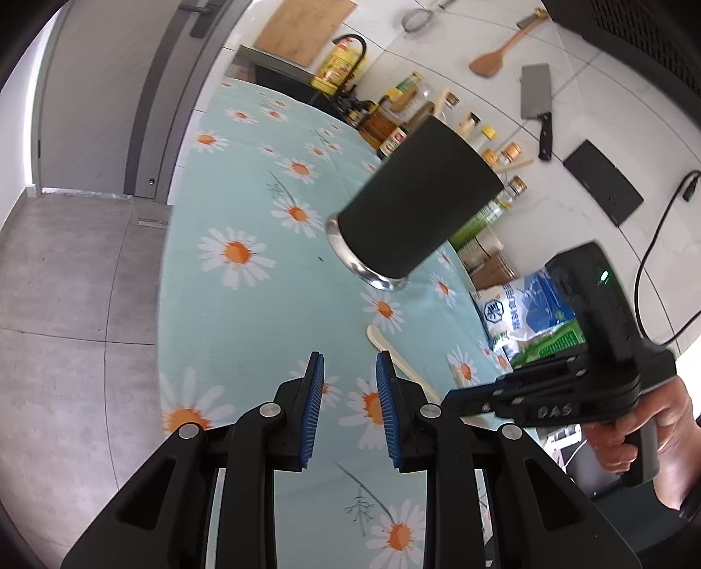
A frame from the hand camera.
**Question:** Need the farther of the spot at pixel [148, 128] and the spot at pixel [413, 514] from the camera.
**Answer:** the spot at pixel [148, 128]

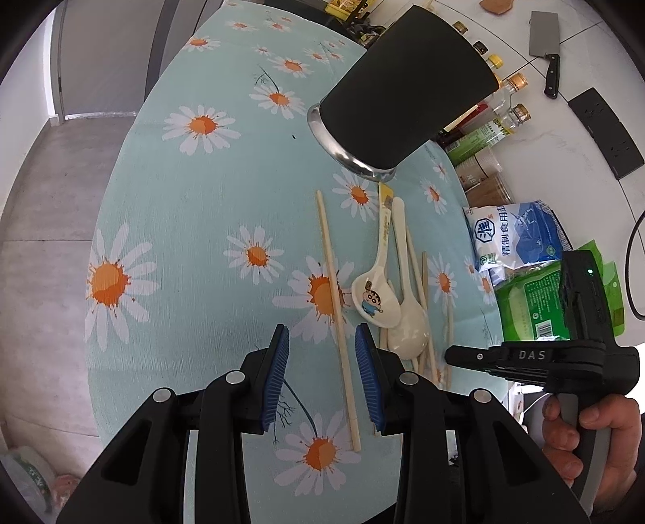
**Question:** Need the farther of the spot at pixel [292, 159] and the spot at pixel [465, 373] from the camera.
**Answer:** the spot at pixel [465, 373]

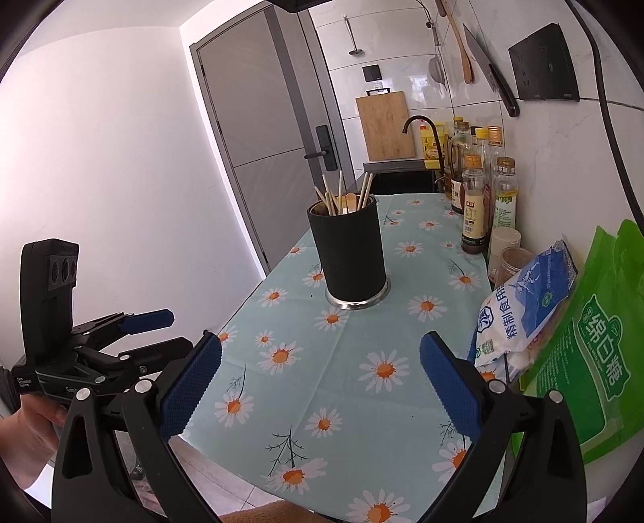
**Question:** Need the farther of the spot at pixel [404, 141] and the spot at pixel [243, 130] from the camera.
**Answer:** the spot at pixel [243, 130]

